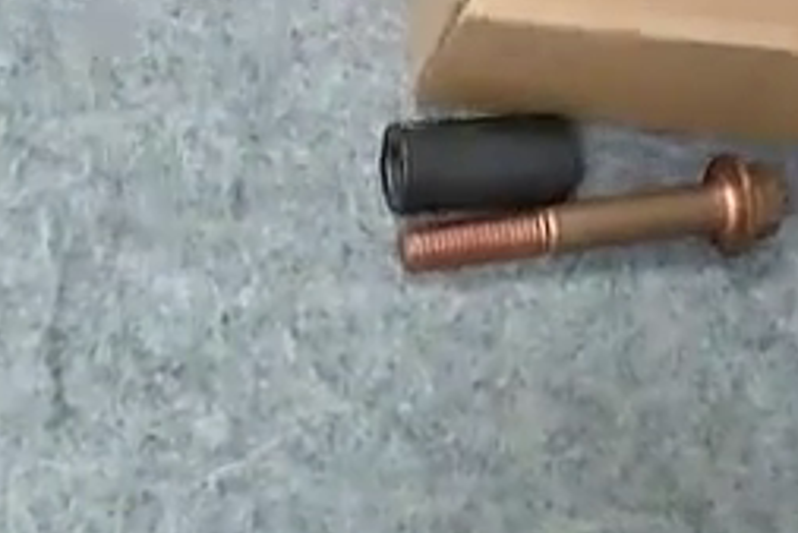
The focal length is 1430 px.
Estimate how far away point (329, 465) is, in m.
0.274
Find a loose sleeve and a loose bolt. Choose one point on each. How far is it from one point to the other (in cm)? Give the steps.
Loose sleeve: pixel (481, 159), depth ≈ 27.6 cm
Loose bolt: pixel (591, 225), depth ≈ 27.8 cm
Offset across the image ≈ 2.5 cm
Depth offset = 27.8 − 27.6 = 0.2 cm
Straight-line distance = √(offset across the image² + depth offset²) = √(2.5² + 0.2²) = 2.5 cm
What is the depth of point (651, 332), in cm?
28.3
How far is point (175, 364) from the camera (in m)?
0.277
